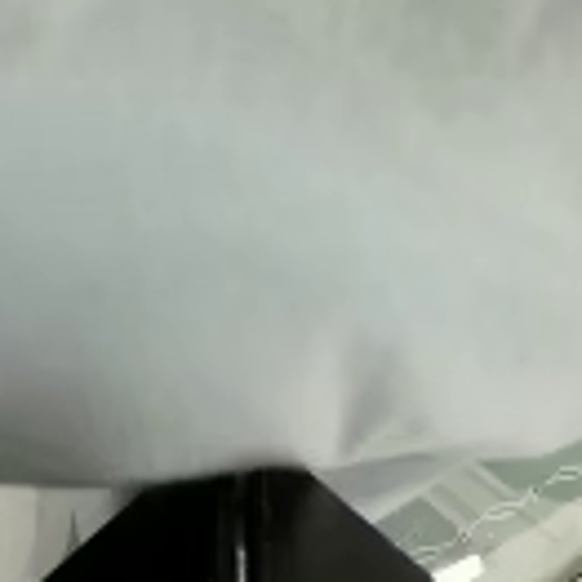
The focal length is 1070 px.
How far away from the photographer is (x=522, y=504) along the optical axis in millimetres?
328

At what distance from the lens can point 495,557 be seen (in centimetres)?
33.7

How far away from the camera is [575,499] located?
0.361m

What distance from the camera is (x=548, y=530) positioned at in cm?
36.1

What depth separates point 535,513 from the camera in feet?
1.123

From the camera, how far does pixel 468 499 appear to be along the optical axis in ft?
0.976
